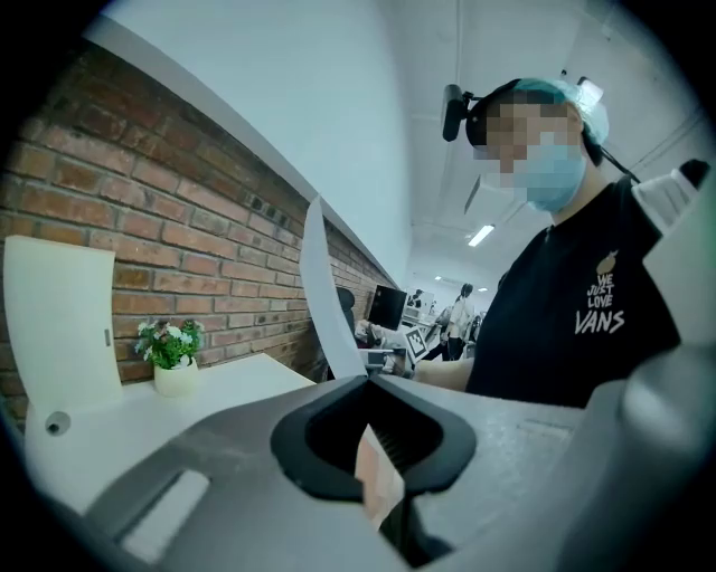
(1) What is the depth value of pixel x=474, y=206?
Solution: 225.7 centimeters
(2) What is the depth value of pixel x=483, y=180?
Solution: 174.3 centimeters
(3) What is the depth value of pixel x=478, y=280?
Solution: 405.4 centimeters
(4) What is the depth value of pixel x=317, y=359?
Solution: 116.3 centimeters
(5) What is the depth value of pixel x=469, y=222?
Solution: 294.0 centimeters
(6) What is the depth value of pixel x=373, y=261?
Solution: 168.2 centimeters
